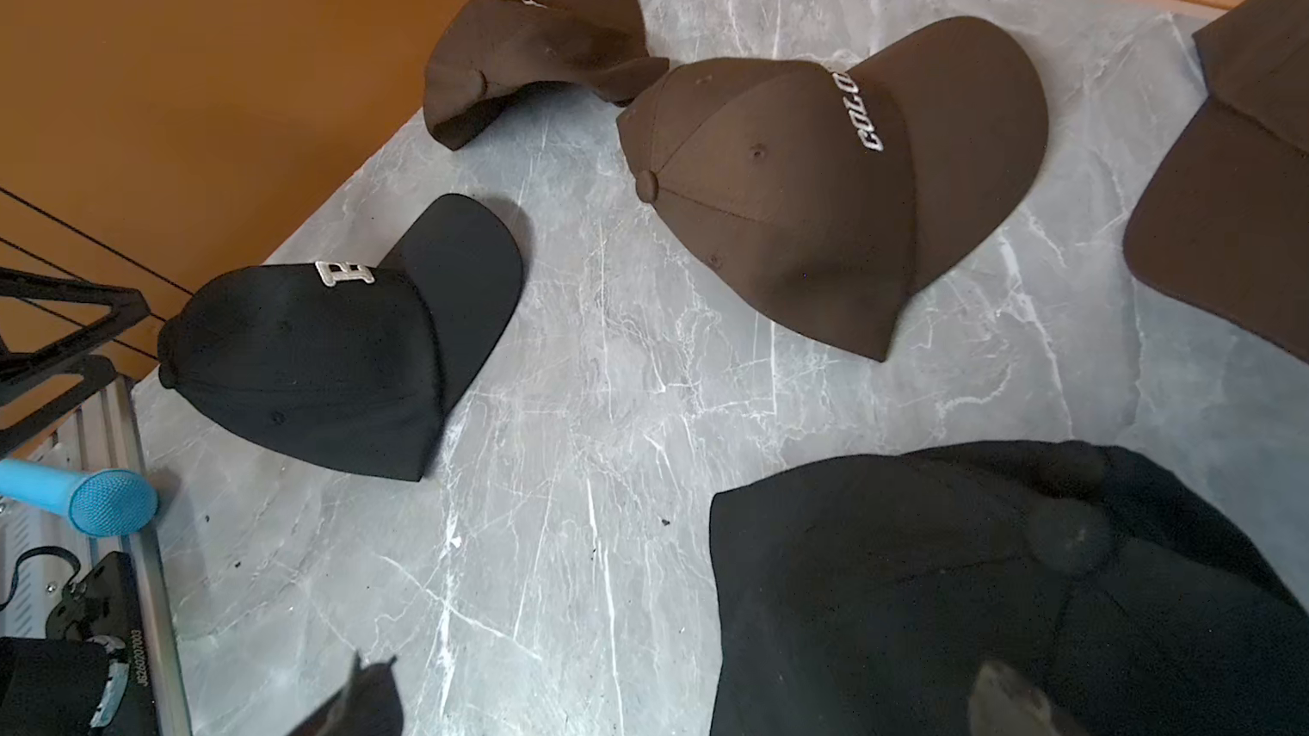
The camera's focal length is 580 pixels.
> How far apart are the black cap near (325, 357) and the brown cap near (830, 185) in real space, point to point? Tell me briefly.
roughly 347 millimetres
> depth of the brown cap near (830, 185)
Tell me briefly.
About 281 millimetres.
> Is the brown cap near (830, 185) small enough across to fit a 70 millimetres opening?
No.
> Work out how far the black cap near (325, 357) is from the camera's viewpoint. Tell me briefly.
About 398 millimetres from the camera.
